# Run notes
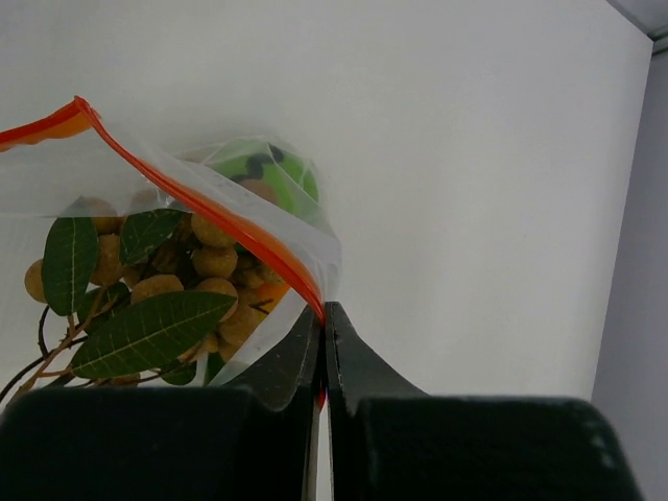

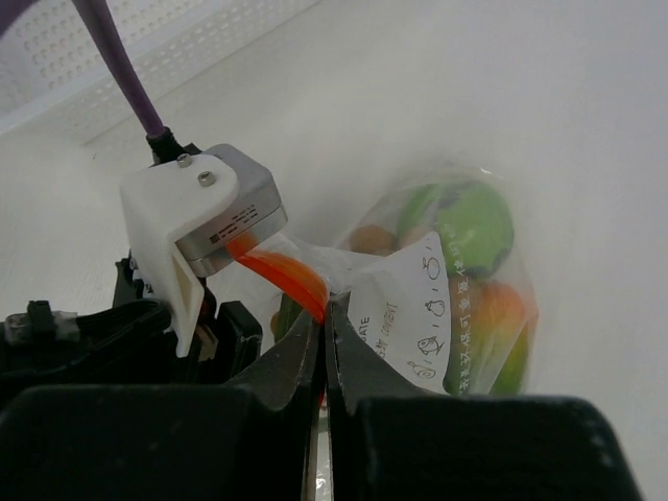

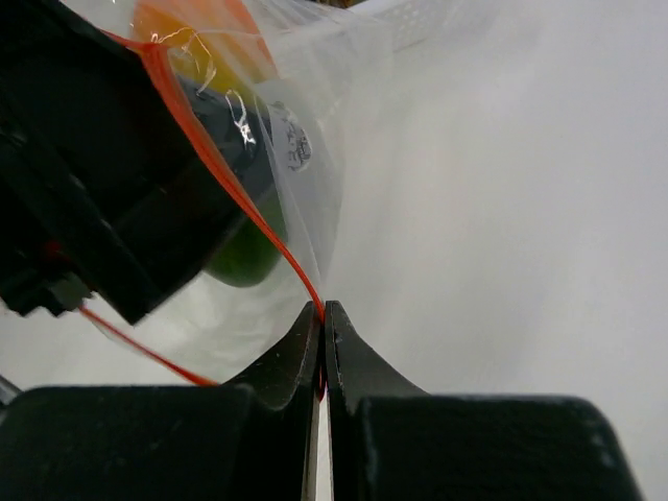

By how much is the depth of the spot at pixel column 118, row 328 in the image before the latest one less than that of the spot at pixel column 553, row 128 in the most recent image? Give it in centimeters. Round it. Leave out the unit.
22
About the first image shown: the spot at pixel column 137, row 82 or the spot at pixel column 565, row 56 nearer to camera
spot at pixel column 137, row 82
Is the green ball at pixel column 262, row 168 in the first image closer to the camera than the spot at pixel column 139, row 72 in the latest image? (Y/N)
N.
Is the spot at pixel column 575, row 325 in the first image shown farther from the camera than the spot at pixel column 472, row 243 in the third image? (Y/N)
Y.
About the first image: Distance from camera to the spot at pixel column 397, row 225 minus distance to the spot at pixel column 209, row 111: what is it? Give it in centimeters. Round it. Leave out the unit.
7
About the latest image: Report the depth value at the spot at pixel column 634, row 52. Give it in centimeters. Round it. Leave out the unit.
39
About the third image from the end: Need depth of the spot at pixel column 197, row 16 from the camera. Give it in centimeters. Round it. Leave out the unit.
32
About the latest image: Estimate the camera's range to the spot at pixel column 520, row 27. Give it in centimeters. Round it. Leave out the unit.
41
